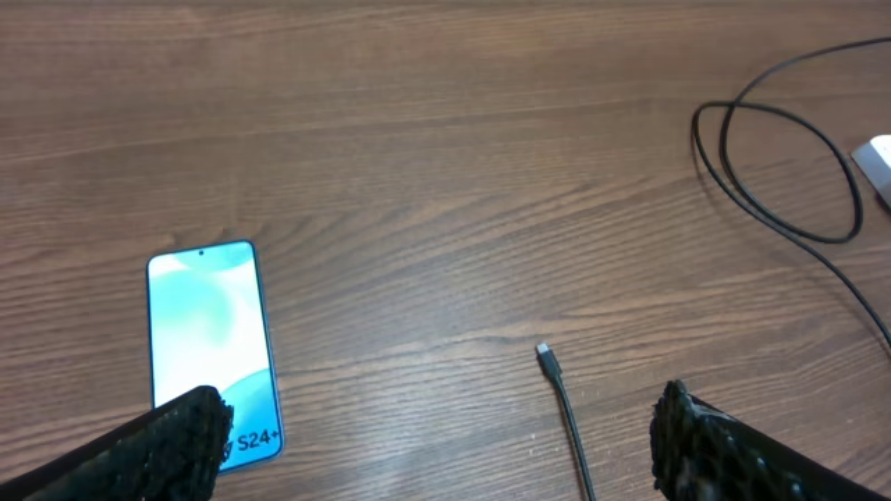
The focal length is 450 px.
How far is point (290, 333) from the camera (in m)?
0.331
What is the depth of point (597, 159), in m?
0.458
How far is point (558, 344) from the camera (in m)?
0.366
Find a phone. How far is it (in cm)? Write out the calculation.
Pixel: (209, 331)
Endpoints: (152, 368), (270, 350)
Apparent size = √((270 - 152)² + (368 - 350)²) = 119 px
Real size ≈ 7.6 cm
Depth = focal length × real size / apparent size = 450 × 7.6 / 119 = 28.7 cm
